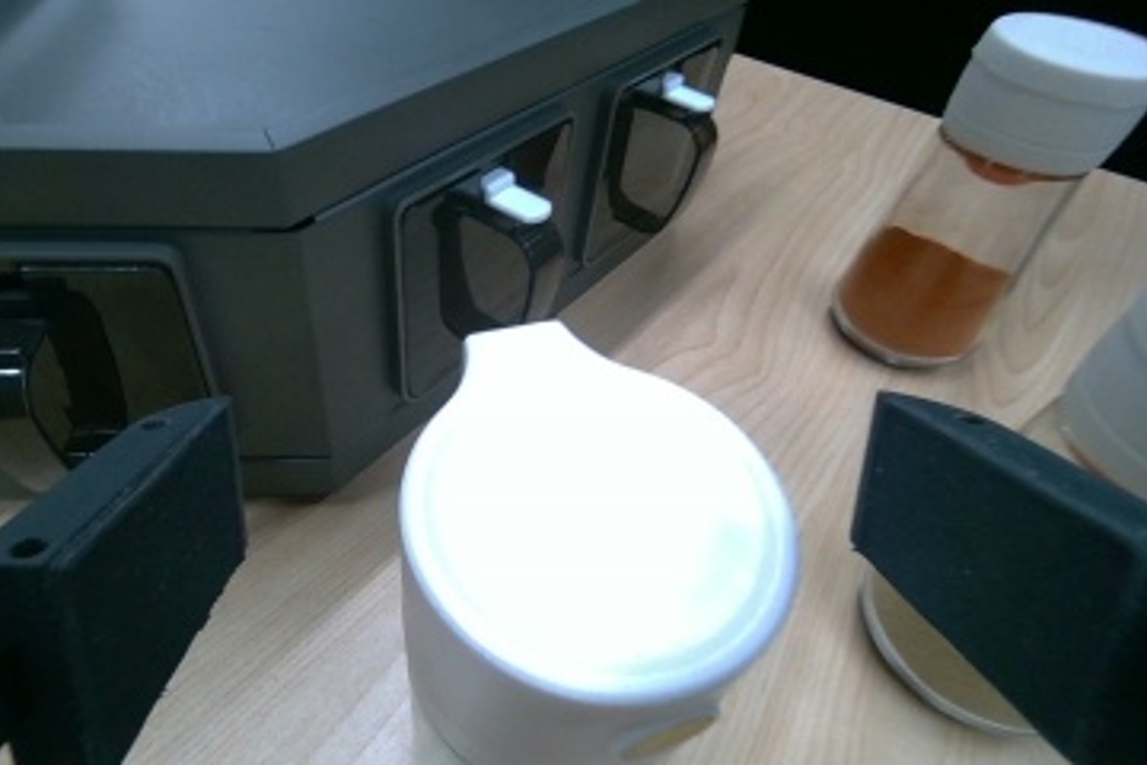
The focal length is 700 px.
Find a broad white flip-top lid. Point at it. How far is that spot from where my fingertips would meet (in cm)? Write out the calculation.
Where the fingertips would meet: at (535, 429), depth ~ 11.4 cm
Broad white flip-top lid: at (600, 517), depth ~ 12.7 cm
Ahead = object depth - fingertip depth = 12.7 - 11.4 = 1.3 cm
Right of the fingertips ~ 1.3 cm
Down from the fingertips ~ 1.7 cm
Distance = sqrt(ahead**2 + right**2 + down**2) = sqrt(1.3**2 + 1.3**2 + 1.7**2) = 2.5 cm
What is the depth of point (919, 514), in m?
0.090
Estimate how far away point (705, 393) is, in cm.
32.1
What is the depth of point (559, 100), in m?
0.257
